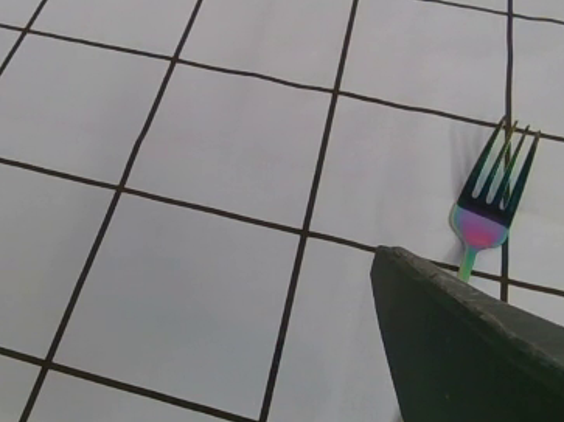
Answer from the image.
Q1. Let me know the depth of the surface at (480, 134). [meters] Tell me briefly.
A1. The depth of the surface at (480, 134) is 0.327 m.

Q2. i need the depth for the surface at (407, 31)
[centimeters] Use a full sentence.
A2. The z-distance from the camera to the surface at (407, 31) is 36.0 cm.

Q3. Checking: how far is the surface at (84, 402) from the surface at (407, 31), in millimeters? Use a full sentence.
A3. The direct distance between the surface at (84, 402) and the surface at (407, 31) works out to 247 mm.

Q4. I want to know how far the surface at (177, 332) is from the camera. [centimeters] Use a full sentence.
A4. From where the picture was taken, the surface at (177, 332) is about 25.4 cm away.

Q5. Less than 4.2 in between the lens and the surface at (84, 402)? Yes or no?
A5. no

